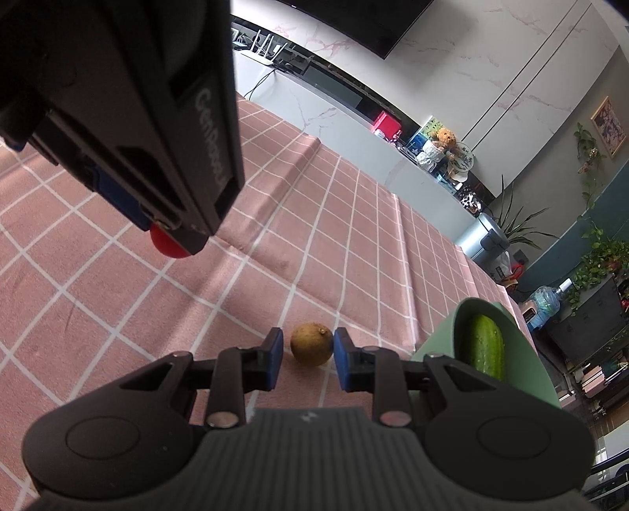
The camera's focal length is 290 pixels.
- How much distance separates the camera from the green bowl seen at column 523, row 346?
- 0.194 meters
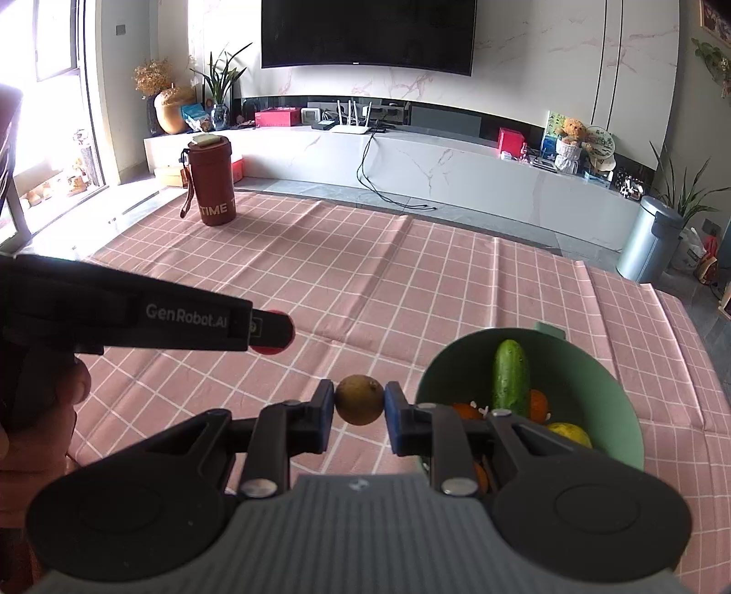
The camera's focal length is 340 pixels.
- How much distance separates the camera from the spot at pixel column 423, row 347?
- 0.365 meters
